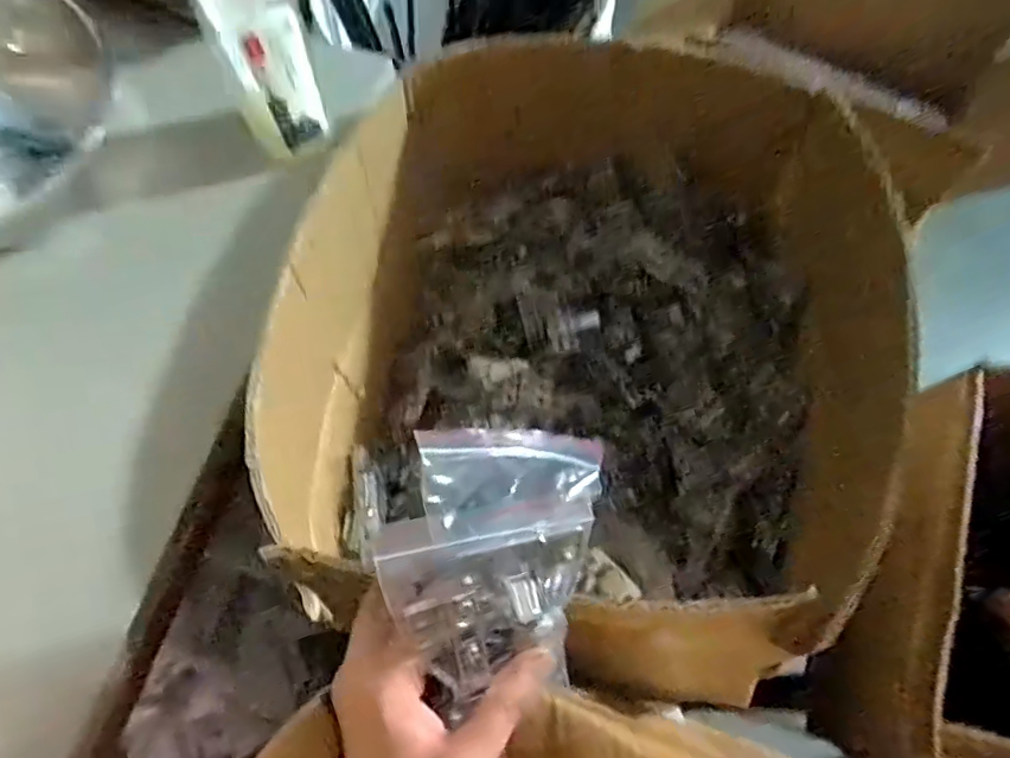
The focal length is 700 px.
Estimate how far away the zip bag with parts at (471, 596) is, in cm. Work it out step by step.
Edges: (453, 430), (453, 727)
Physical size ≈ 14.4 cm
Size in pixels = 727 - 430 = 297 px
Distance = focal length · physical size / size in pixels = 700 · 14.4 / 297 = 33.9 cm
